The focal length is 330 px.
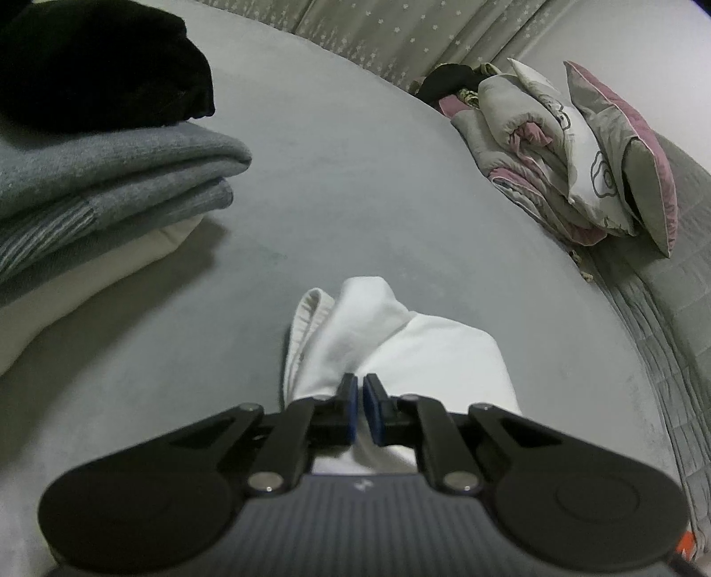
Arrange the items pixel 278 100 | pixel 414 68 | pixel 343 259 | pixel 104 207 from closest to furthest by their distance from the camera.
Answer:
pixel 104 207, pixel 343 259, pixel 278 100, pixel 414 68

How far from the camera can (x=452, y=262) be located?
0.34 metres

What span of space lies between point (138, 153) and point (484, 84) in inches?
50.49

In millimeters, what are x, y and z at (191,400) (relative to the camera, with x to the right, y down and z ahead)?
(-76, 41, 128)

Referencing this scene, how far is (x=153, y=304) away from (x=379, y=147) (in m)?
0.41

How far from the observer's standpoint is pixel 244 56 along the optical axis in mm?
449

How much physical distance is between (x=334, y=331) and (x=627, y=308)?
1.01 m

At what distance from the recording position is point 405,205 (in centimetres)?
36.8

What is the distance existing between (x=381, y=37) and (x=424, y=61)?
1.061 feet

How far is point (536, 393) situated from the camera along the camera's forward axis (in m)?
0.29

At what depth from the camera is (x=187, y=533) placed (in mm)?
40

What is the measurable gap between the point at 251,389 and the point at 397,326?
88 millimetres

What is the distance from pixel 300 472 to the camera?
0.06 meters

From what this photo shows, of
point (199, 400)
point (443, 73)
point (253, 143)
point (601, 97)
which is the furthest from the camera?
point (443, 73)

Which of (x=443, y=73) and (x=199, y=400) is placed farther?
(x=443, y=73)

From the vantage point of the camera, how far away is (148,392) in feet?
0.39

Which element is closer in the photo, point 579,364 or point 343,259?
point 343,259

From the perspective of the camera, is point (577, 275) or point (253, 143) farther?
point (577, 275)

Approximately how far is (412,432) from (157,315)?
130 mm

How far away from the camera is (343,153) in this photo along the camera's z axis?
36.8 centimetres

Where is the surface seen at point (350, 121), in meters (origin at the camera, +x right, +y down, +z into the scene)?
(-0.023, -0.293, 0.463)

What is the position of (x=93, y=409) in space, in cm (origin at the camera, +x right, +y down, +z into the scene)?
(-11.2, 4.2, 9.8)

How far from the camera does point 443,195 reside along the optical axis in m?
0.47
